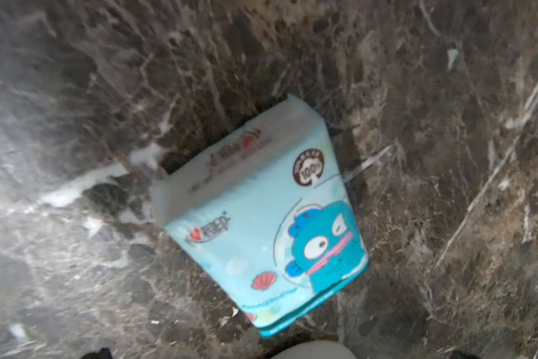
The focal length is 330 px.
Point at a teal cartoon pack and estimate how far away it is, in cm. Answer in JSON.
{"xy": [252, 207], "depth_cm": 9.1}
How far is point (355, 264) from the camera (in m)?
0.126
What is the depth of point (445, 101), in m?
0.142
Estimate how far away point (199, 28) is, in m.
0.092
